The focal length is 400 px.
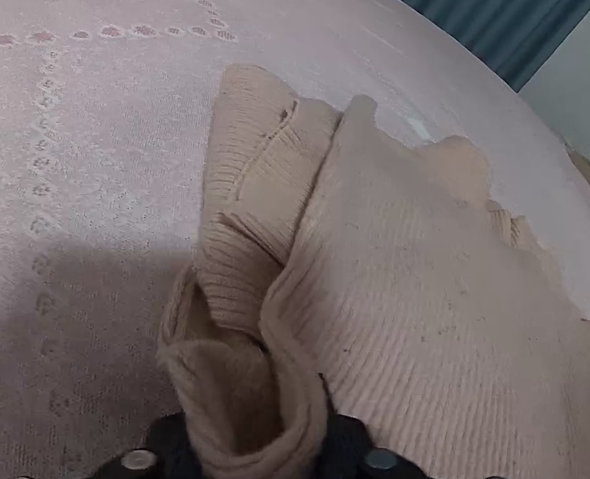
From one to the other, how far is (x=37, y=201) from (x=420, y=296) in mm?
162

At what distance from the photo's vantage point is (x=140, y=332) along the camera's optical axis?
0.390 feet

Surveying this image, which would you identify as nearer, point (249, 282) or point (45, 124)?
point (249, 282)

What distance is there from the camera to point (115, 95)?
0.182m

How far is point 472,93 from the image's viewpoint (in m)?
0.665

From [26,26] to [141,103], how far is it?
118mm

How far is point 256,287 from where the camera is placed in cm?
12.9

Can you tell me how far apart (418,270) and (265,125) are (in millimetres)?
93

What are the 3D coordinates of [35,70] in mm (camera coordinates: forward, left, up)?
(167, 136, 97)

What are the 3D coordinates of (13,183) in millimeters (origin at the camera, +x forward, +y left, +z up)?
(125, 108, 25)

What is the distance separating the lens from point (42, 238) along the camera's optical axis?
0.119 metres

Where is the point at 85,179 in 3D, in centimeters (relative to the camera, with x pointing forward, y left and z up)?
(14.3, 8.4, 2.6)

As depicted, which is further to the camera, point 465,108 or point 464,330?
point 465,108

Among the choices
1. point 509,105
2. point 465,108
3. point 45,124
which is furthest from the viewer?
point 509,105

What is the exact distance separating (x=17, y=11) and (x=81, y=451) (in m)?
0.284

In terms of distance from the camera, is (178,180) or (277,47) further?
(277,47)

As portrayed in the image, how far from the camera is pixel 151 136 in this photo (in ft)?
0.579

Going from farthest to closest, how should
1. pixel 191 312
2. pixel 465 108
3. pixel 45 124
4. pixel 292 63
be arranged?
pixel 465 108
pixel 292 63
pixel 45 124
pixel 191 312

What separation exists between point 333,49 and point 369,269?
31.3cm

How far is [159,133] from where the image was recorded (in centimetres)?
18.0

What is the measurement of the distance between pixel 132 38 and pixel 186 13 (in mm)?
85

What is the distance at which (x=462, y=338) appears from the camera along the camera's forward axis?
0.549 feet

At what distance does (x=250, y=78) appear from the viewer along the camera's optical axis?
0.171m
